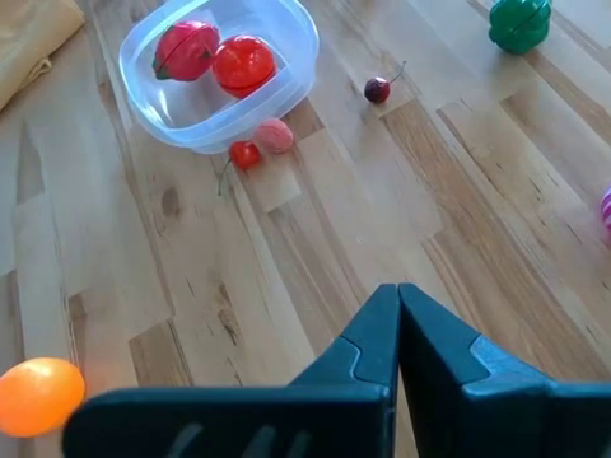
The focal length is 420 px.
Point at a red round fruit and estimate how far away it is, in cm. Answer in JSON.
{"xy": [189, 43], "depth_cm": 38.6}
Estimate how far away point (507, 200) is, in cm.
31.7
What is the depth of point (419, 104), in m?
0.37
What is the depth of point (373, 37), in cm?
40.7
